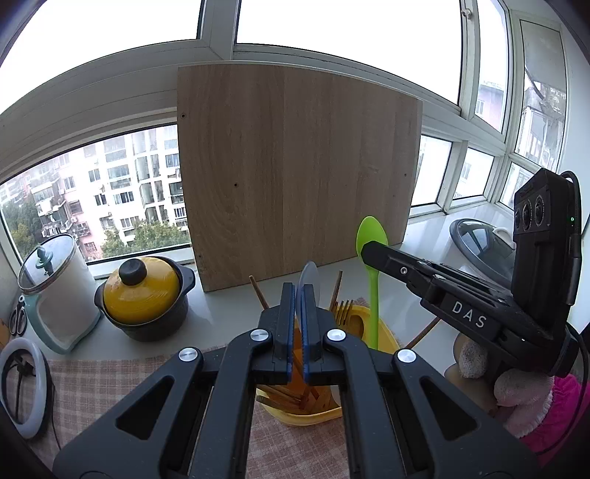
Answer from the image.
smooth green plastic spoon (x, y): [372, 235]
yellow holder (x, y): [385, 331]
